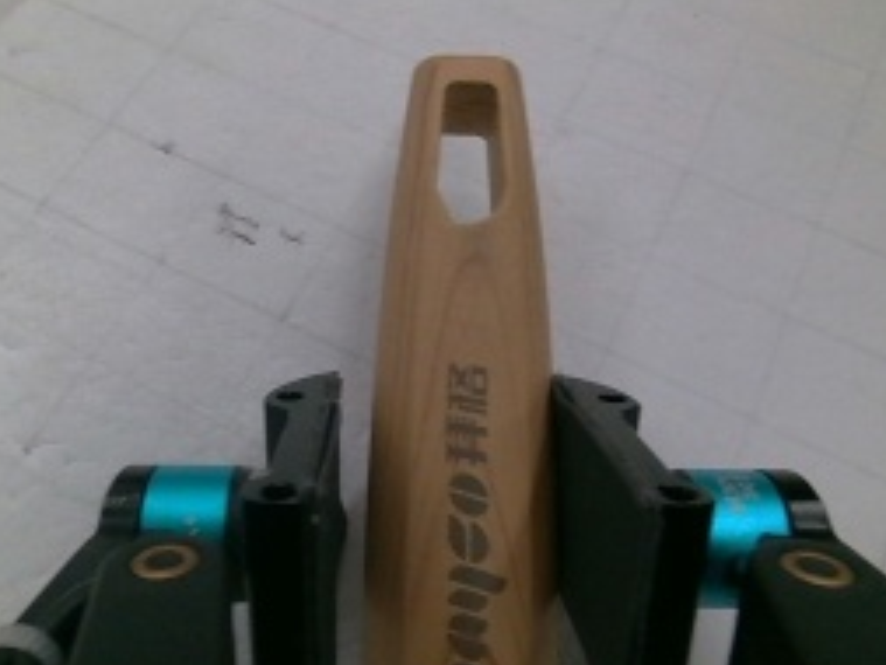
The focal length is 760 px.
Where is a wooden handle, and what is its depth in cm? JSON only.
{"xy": [460, 624], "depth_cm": 7.5}
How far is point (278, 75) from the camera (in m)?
0.142
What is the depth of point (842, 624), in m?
0.060
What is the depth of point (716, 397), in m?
0.119
